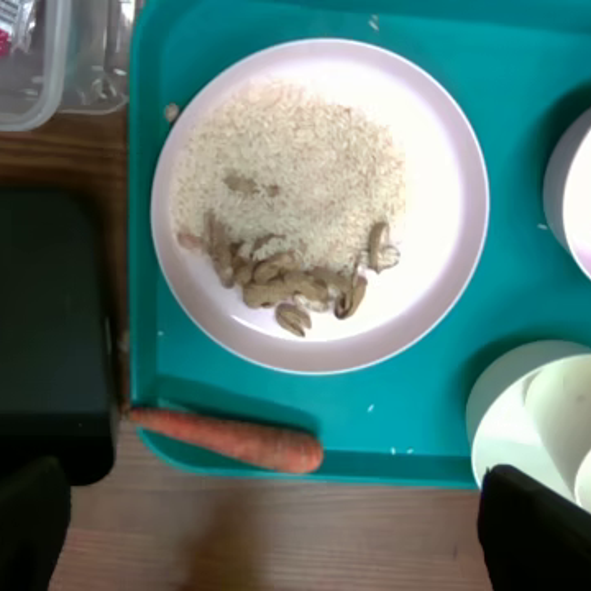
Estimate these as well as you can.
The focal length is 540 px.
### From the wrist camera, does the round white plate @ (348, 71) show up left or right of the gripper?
right

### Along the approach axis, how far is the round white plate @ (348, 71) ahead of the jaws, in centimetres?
23.0 cm

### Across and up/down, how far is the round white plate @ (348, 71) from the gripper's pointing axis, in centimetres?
right: 3.8 cm and up: 5.6 cm

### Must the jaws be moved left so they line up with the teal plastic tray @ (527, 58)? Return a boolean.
false

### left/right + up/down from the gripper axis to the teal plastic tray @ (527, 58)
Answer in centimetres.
right: 13.6 cm and up: 6.2 cm

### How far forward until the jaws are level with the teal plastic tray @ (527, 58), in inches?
9.5 in

